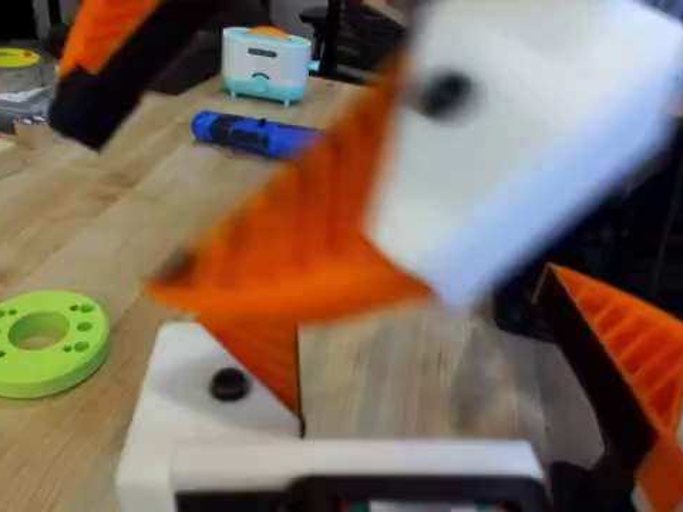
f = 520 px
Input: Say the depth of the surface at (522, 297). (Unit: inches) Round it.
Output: The surface at (522, 297) sits about 18 inches away.
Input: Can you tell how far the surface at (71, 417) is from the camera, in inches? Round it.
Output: It's roughly 12 inches from the lens.
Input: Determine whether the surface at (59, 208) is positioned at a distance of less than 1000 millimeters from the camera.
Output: yep
